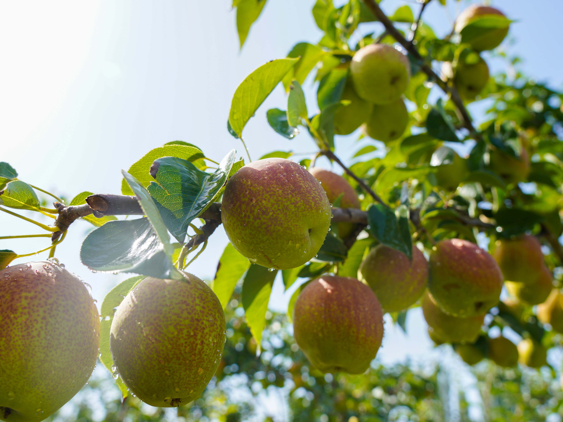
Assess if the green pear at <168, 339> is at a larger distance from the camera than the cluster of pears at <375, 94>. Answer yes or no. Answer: No
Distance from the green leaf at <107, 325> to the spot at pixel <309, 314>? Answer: ~5.8 inches
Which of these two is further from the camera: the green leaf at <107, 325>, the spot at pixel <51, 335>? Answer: The green leaf at <107, 325>
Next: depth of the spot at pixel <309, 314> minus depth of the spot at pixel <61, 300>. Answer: ~3.9 inches
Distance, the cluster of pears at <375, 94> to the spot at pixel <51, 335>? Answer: ~15.6 inches
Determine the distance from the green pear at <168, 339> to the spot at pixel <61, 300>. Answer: ~2.7 inches
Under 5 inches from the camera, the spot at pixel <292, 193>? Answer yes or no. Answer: No
